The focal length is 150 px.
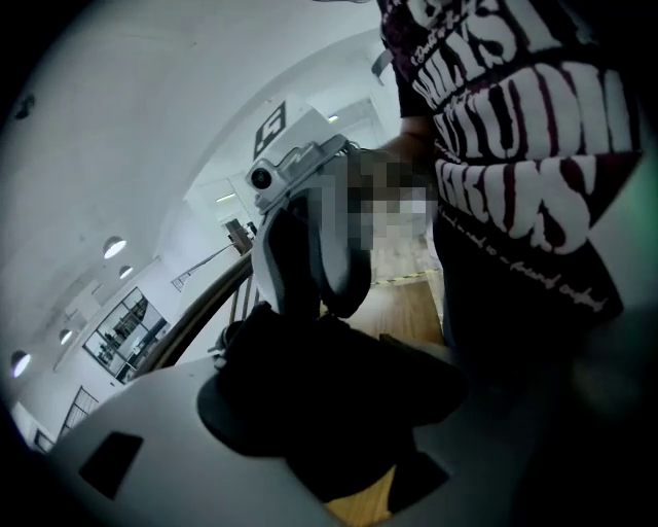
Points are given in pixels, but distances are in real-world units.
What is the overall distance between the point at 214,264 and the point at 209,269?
4.25 inches

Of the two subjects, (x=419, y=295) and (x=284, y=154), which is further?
(x=419, y=295)

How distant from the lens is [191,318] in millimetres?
384

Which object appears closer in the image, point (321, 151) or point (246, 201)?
point (321, 151)

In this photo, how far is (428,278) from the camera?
138.4cm

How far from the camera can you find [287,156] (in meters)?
0.11

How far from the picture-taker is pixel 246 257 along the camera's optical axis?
25.08 inches

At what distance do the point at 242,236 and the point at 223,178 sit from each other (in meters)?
2.27

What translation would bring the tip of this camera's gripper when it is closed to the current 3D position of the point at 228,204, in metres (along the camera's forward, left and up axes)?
(3.113, 2.469, 1.441)

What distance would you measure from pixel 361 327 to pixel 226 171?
165.46 inches

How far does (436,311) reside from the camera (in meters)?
0.39

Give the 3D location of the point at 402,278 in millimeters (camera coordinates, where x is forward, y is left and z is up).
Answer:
(1565, -763, -177)

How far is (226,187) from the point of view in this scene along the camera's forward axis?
3147mm

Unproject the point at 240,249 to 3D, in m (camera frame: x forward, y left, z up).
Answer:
(2.240, 1.433, 0.193)

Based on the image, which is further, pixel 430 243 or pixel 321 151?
pixel 430 243

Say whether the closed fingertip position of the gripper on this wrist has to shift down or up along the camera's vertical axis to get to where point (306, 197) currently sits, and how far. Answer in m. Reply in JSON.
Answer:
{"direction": "up", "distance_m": 0.096}

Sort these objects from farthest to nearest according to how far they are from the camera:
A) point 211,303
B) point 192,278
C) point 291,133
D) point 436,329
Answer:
point 192,278 → point 211,303 → point 436,329 → point 291,133

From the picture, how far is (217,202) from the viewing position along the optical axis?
3.00m

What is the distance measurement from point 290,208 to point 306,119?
6.8cm

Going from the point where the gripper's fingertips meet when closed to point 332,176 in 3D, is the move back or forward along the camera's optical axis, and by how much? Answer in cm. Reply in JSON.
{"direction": "back", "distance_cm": 2.5}

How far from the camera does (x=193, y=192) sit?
2.36 metres

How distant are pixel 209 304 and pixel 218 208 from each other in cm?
362.8

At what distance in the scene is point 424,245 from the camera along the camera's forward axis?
72.98 inches

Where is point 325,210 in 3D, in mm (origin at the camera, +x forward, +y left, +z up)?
(75, 3, 26)

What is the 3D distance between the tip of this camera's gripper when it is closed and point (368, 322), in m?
0.40

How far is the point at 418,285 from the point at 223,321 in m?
2.18

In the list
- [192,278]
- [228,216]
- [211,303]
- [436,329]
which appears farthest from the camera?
[228,216]
